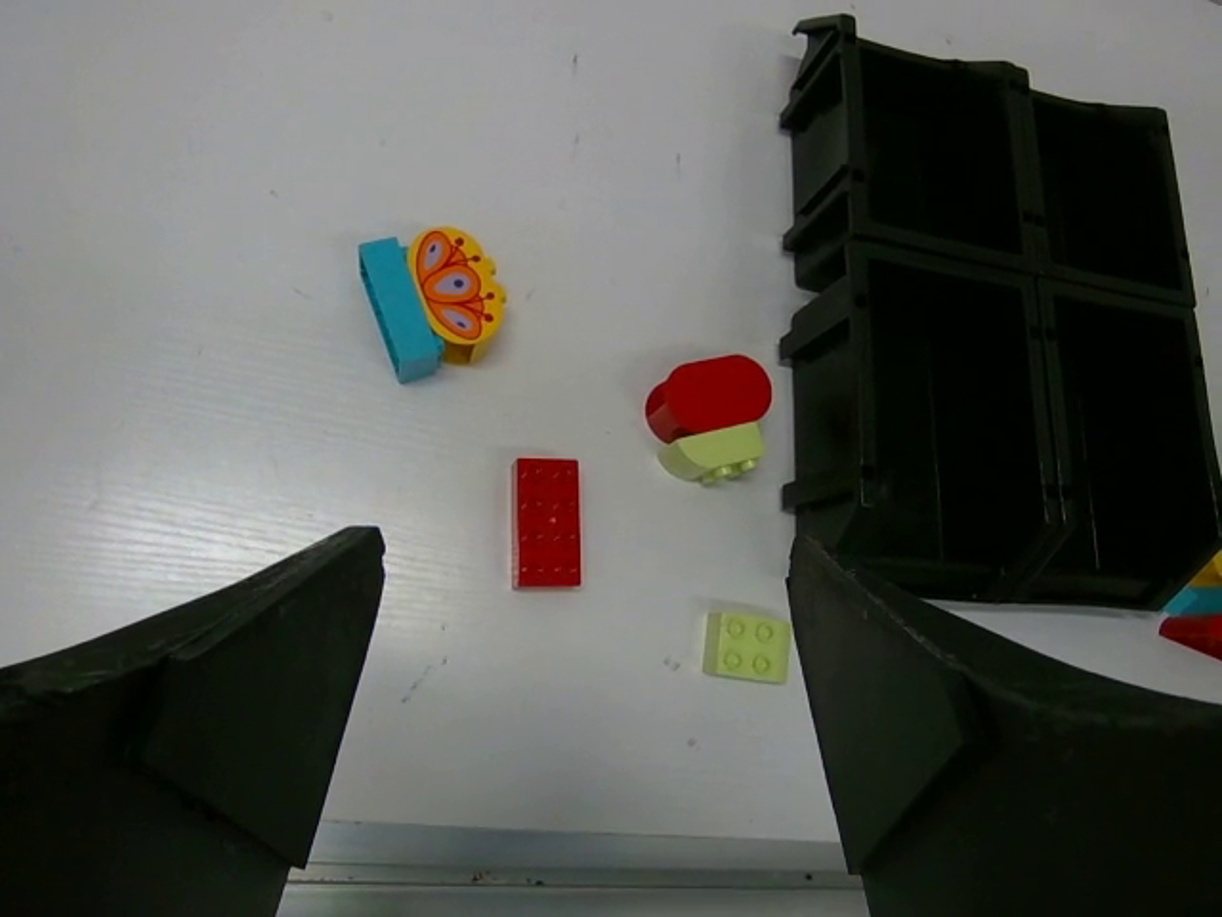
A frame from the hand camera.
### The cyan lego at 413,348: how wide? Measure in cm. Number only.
2.2

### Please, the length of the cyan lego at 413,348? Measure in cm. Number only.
6.7

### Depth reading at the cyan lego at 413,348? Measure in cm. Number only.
35.5

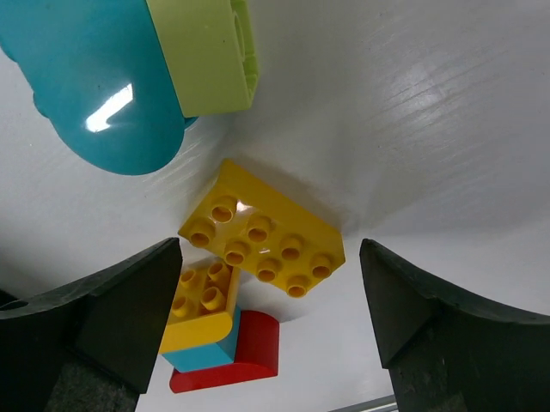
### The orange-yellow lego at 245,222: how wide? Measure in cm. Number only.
3.5

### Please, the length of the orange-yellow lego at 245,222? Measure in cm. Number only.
6.0

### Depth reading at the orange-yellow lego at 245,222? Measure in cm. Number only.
13.0

